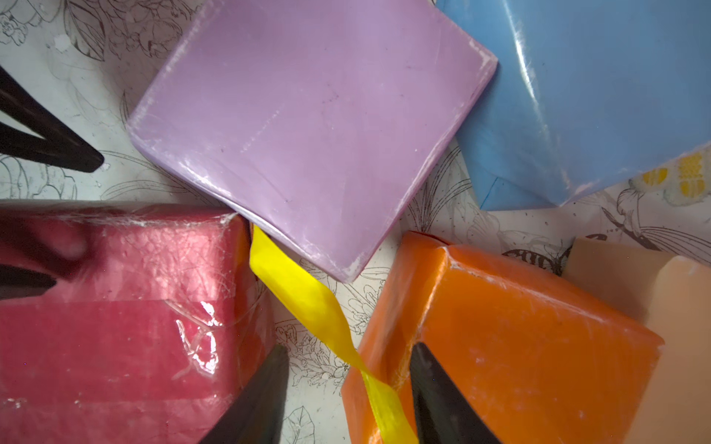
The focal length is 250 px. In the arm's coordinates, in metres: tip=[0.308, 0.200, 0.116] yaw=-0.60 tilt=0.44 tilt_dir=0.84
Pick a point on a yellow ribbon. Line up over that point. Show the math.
Yellow ribbon: at (307, 296)
Going straight down, the gripper lands at: (348, 335)
Offset right in the image ≈ -0.020 m
Offset up in the image ≈ 0.014 m
Image right, in the arm's axes = (cos(yaw), sin(yaw)) = (cos(-0.60), sin(-0.60)) = (0.825, -0.565)
Image up, in the arm's axes = (-sin(yaw), cos(yaw)) = (0.565, 0.825)
Move = offset right · image right + offset up · image up = -0.020 · (0.825, -0.565) + 0.014 · (0.565, 0.825) = (-0.009, 0.023) m
Target = tip + move = (0.308, 0.200) + (-0.009, 0.023) = (0.299, 0.223) m
Length of the move = √((-0.009)² + 0.023²) = 0.025 m
Lined up before moving (within 0.02 m)? 0.025 ≥ 0.02, so no
